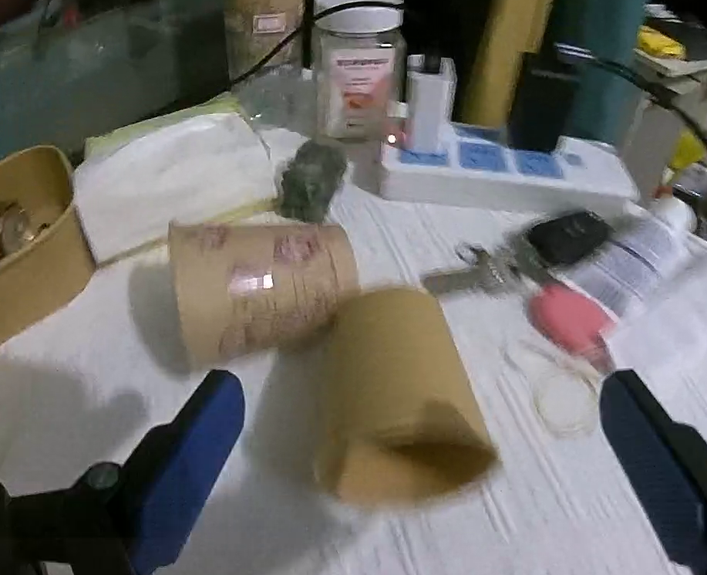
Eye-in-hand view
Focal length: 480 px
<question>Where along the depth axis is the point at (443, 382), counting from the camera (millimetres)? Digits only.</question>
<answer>160</answer>
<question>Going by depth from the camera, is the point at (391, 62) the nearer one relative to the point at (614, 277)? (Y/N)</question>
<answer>N</answer>
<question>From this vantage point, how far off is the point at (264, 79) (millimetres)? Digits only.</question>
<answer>354</answer>
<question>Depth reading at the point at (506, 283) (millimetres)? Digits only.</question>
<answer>272</answer>
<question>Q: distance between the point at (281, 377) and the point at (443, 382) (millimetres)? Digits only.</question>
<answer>99</answer>
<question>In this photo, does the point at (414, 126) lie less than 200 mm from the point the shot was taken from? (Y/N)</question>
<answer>N</answer>
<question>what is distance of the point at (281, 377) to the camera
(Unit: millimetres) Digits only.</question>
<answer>231</answer>
